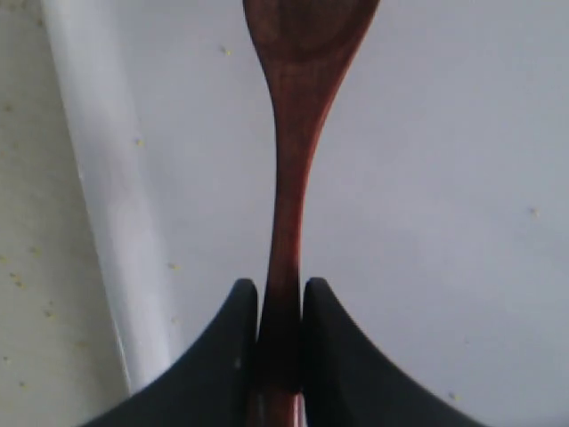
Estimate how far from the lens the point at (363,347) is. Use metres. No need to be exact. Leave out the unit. 0.08
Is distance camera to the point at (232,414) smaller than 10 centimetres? yep
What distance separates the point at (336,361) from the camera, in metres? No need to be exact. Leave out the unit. 0.08
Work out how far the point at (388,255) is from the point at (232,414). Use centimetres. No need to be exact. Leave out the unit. 11
